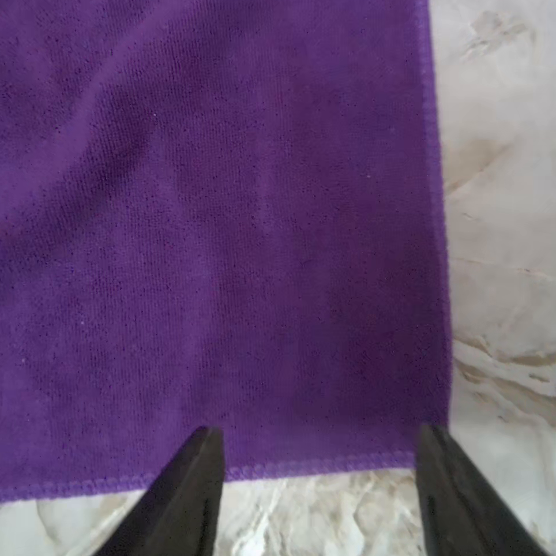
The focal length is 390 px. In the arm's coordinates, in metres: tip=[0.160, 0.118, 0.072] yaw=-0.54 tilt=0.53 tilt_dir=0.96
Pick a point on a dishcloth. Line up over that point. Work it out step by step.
Dishcloth: at (106, 181)
Going straight down, the gripper lands at: (317, 367)
Gap right in the image: about -0.083 m
Gap up in the image: about 0.068 m
Image right, in the arm's axes = (cos(yaw), sin(yaw)) = (cos(-0.54), sin(-0.54)) = (0.858, -0.514)
Image up, in the arm's axes = (-sin(yaw), cos(yaw)) = (0.514, 0.858)
Move = gap right * image right + gap up * image up = -0.083 * (0.858, -0.514) + 0.068 * (0.514, 0.858) = (-0.036, 0.101) m
Goal = tip + move = (0.160, 0.118) + (-0.036, 0.101) = (0.124, 0.219) m
Length of the move = sqrt((-0.036)^2 + 0.101^2) = 0.107 m
Lined up already (within 0.02 m)? 0.107 >= 0.02, so no
